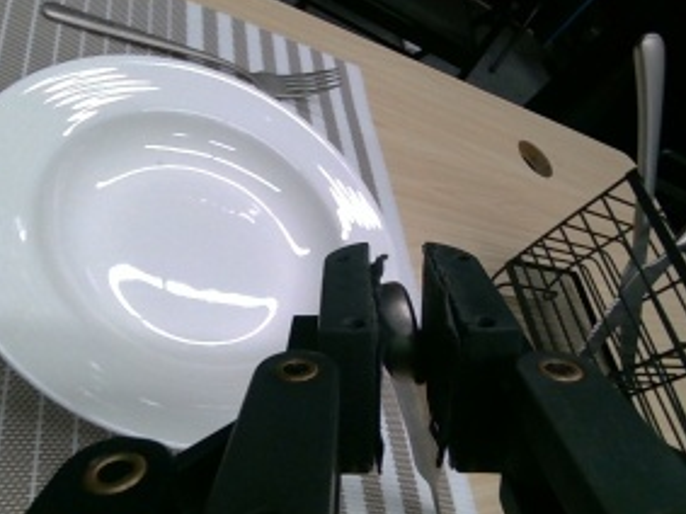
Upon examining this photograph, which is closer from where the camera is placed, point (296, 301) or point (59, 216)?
point (59, 216)

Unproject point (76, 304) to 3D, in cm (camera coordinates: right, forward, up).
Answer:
(-10.9, 21.6, -1.9)

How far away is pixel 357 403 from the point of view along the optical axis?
77 millimetres

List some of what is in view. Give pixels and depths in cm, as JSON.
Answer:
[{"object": "metal knife", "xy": [398, 338], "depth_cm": 9.5}, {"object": "plate", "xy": [141, 216], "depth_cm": 26.6}]

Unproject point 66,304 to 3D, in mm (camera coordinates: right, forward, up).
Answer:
(-109, 210, -19)

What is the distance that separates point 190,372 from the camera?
0.745 ft

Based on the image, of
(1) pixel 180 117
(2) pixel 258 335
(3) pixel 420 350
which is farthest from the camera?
(1) pixel 180 117

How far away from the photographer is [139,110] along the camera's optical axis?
0.900ft

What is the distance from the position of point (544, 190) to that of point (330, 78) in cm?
25.7

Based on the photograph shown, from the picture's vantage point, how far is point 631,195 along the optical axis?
0.639 m

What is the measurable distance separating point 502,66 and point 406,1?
1.320 metres

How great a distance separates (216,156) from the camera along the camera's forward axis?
0.302 m

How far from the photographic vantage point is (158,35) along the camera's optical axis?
35.2 cm

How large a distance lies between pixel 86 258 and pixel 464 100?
41.4 cm

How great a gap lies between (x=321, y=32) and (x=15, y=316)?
361 mm

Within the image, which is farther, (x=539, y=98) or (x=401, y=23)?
(x=539, y=98)

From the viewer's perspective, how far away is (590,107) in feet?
5.376

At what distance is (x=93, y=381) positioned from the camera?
19.1cm
